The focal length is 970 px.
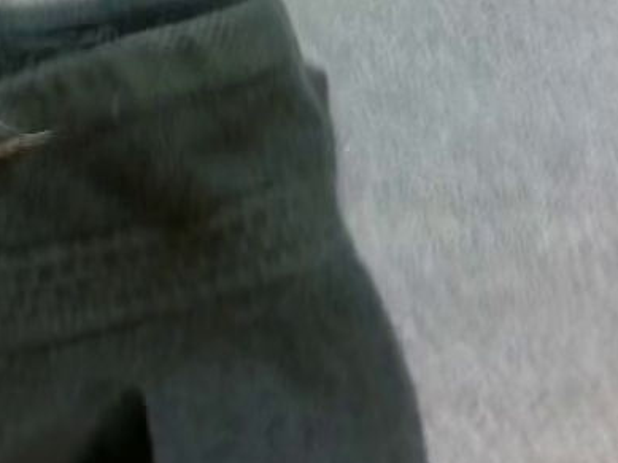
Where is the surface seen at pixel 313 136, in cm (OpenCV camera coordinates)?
(0.1, -2.5, 25.2)

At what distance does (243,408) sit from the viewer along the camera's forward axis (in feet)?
0.840

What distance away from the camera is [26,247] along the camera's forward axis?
10.05 inches

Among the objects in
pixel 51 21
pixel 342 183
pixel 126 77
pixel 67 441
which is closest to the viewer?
pixel 67 441

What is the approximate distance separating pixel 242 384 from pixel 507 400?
11.3cm

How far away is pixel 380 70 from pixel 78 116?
0.116m

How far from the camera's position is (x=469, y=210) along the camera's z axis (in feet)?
1.076

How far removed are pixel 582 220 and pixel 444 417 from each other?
0.084 m

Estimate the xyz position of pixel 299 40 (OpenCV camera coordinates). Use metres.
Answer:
(-0.003, -0.063, 0.320)

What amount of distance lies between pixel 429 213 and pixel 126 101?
4.87 inches

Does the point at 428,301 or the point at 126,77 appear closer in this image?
the point at 126,77

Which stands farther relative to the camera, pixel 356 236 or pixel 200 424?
pixel 356 236

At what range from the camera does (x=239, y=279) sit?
0.828ft

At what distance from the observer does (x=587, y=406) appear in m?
0.333

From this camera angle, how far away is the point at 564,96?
1.095 feet

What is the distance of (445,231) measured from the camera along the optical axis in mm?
326

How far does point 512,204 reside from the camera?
13.00 inches

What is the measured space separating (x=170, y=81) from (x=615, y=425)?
199mm

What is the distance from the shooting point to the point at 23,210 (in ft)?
0.836

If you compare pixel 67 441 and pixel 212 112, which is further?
pixel 212 112

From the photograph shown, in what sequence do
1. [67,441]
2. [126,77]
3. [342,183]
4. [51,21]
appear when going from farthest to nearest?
[342,183] → [51,21] → [126,77] → [67,441]

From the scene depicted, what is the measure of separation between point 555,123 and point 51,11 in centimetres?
17.0

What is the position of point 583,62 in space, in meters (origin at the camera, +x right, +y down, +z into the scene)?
(0.097, -0.059, 0.335)
